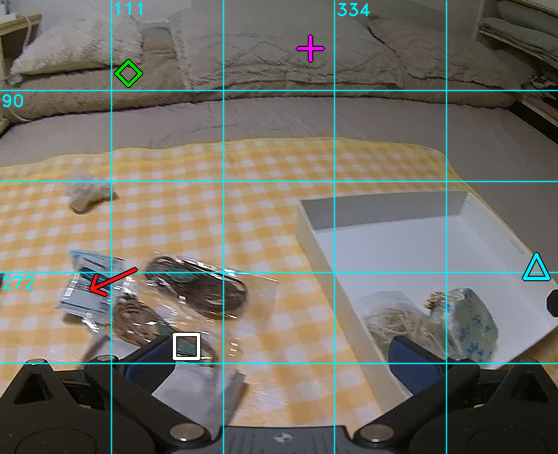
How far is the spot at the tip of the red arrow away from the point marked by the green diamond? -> ~26.2 inches
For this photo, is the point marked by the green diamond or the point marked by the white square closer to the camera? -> the point marked by the white square
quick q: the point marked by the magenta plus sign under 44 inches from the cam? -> yes
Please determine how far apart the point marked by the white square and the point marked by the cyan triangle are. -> ~18.3 inches
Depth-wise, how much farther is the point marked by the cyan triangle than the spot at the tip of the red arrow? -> ~2.3 inches
